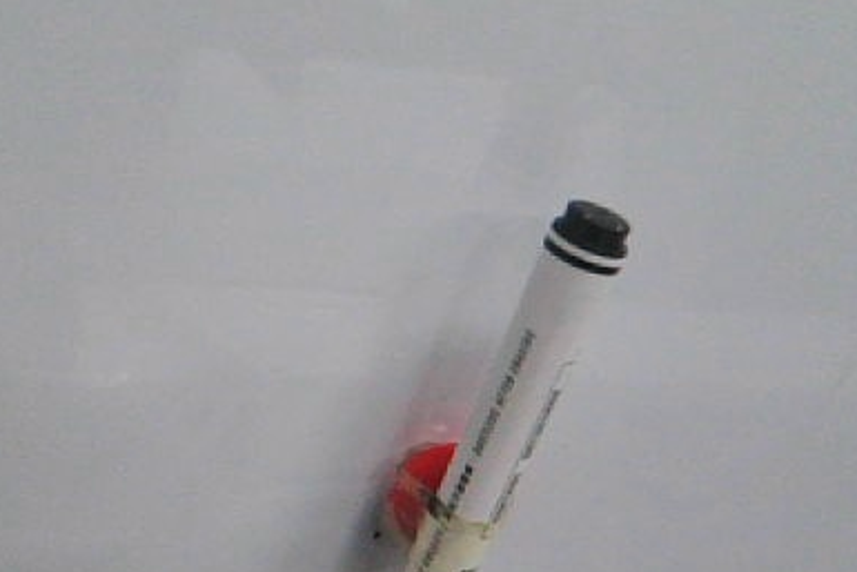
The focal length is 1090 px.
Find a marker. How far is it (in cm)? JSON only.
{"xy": [582, 252], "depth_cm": 20.1}
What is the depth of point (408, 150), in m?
0.211
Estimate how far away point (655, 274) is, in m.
0.241
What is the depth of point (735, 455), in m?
0.277
